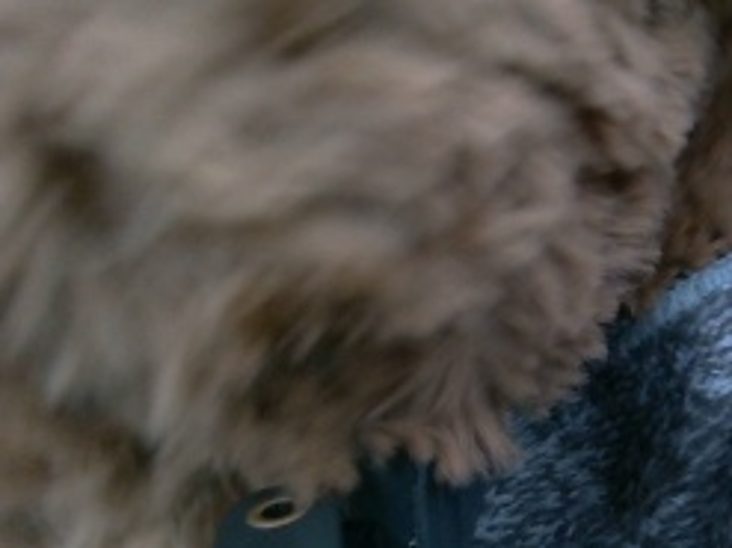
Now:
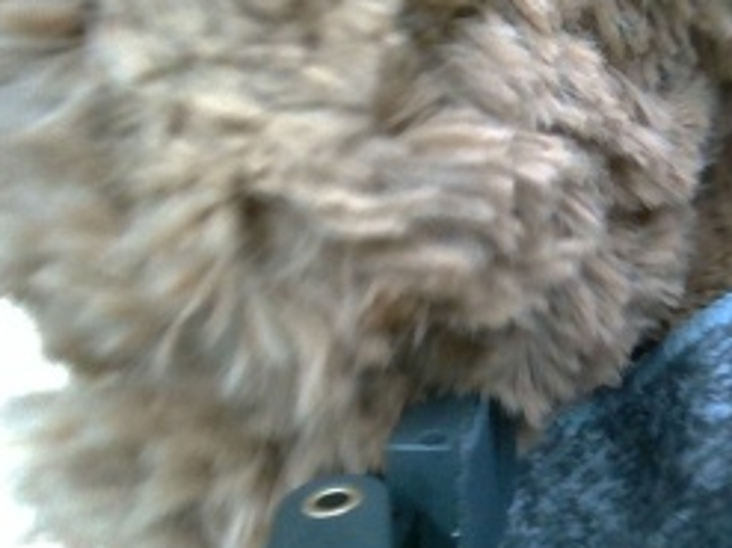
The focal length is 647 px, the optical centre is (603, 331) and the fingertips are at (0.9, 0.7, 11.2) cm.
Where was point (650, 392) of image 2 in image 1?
[638, 357]
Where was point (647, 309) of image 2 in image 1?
[630, 273]
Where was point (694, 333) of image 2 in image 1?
[692, 297]
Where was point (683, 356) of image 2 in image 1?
[678, 324]
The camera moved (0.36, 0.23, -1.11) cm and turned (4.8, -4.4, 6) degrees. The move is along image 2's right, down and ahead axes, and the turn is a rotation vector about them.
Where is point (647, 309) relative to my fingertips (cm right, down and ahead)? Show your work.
Match in image 1: (630, 273)
Lens distortion: small
Without the rotation = (630, 273) rotated by (-4.8, 4.4, -6) degrees = (676, 322)
Disparity in x = 676 − 647 = 29 px
Pixels from centre = 676 − 603 = 73 px
Depth = (focal length × move right − pixels from centre × move ahead) ÷ disparity = (647 × 0.36 − 73 × (-1.11)) ÷ 29 = (232.92 − (-81.03)) ÷ 29 = 313.95 ÷ 29 = 10.8 cm
Right of the camera = (x − centre x) × depth ÷ focal length = (647 − 603) × 10.8 ÷ 647 = 0.7 cm
Down from the camera = (y − centre y) × depth ÷ focal length = (309 − 331) × 10.8 ÷ 647 = -0.4 cm
From the fingertips = (right, down, depth) − fingertips = (0.7, -0.4, 10.8) − (0.9, 0.7, 11.2) = (-0.2, -1.1, -0.4) cm
Would the fingertips close on that exact spot? maybe
